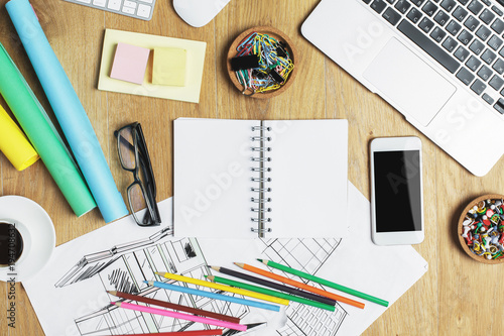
Depth to the pink colored pencil at pixel (x=180, y=316), please. (in metres) A rough figure will do. 0.64 metres
Camera distance of the orange colored pencil at pixel (x=299, y=285) in metres? A rough figure will do. 0.65 metres
Report the point-to-point distance between the pink colored pencil at pixel (x=180, y=316) and the yellow colored pencil at pixel (x=224, y=288). (in metres) A rough figure will do. 0.06 metres
How far into the scene is the yellow colored pencil at pixel (x=224, y=288), counting from the camera in metres? A rough figure will do. 0.65 metres
Calculate the distance from the open spiral notebook at pixel (x=259, y=179) to the spot at pixel (x=432, y=186). (in metres) A rough figure will do. 0.22 metres
